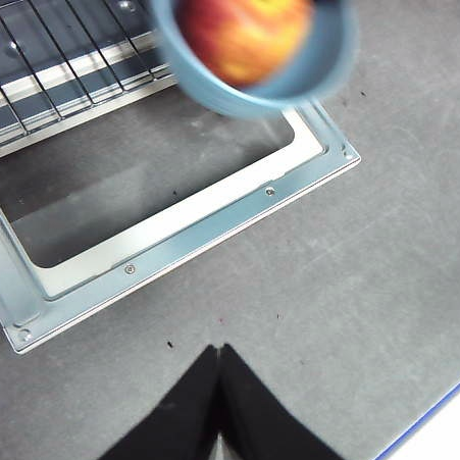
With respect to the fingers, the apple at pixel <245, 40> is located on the right.
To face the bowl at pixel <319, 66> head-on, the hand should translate 6.2 cm right and 7.4 cm up.
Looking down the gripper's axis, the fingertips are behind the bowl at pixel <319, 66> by 20.8 cm.
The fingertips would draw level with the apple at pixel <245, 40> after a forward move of 18.9 cm.
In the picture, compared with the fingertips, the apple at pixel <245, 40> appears higher.
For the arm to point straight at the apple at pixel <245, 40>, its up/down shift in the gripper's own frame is 8.8 cm up.
